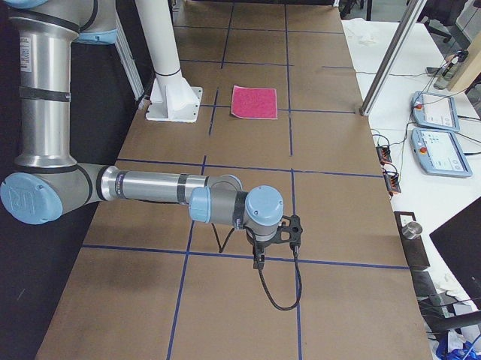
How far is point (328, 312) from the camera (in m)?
0.909
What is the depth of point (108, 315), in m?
0.904
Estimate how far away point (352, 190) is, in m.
1.182
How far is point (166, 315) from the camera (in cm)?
90.6
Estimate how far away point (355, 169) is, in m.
1.242
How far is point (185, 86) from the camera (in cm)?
137.4
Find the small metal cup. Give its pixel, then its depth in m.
(410, 230), 1.080 m
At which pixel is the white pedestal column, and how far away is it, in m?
(157, 25), 1.084 m
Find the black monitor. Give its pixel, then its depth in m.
(457, 243), 0.894 m
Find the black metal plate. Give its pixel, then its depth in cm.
(415, 251), 106.3 cm
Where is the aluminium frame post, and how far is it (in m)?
(411, 13), 1.025 m
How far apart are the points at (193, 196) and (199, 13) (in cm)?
196.5
